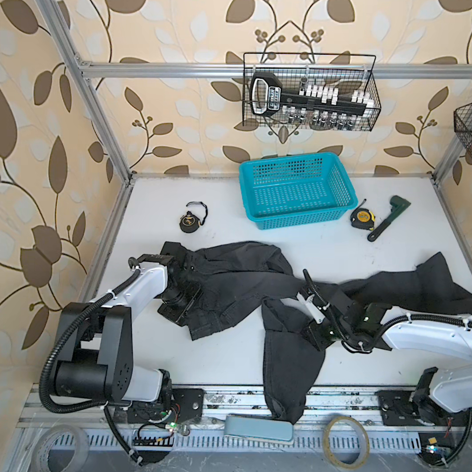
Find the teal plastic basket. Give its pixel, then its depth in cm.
(297, 190), 119.2 cm
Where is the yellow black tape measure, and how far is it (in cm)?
(362, 218), 107.5 cm
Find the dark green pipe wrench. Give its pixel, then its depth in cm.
(399, 205), 112.5 cm
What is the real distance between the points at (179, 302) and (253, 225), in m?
0.377
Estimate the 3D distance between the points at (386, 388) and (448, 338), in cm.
36.8
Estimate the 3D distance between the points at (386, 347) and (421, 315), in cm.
9.9
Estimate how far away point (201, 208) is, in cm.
114.4
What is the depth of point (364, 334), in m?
0.629
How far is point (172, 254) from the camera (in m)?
0.749
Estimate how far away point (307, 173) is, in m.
1.201
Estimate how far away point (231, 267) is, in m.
0.922
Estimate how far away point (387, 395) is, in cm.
77.3
